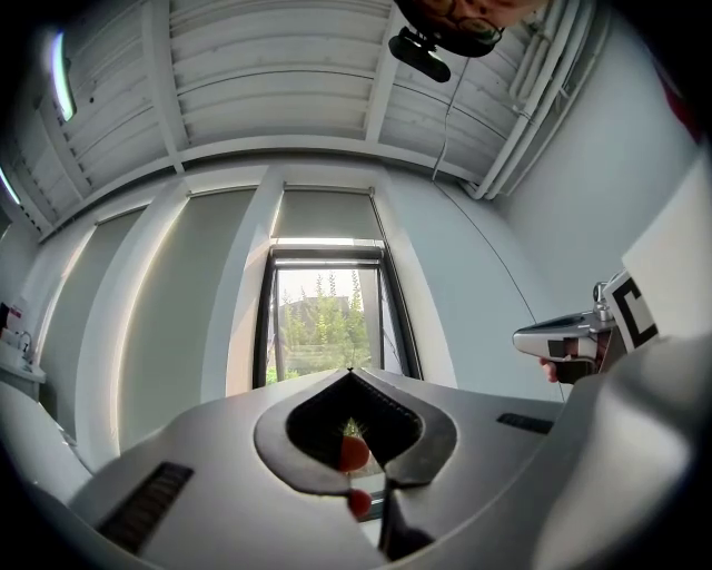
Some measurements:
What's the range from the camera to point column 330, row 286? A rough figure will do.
109 centimeters
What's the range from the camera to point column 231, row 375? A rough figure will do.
42 centimeters
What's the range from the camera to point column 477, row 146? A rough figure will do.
122 centimeters
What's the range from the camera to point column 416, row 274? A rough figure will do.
79 centimeters
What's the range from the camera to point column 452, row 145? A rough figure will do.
124 centimeters
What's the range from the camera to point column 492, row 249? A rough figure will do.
99 centimeters
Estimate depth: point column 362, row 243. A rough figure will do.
109 centimeters
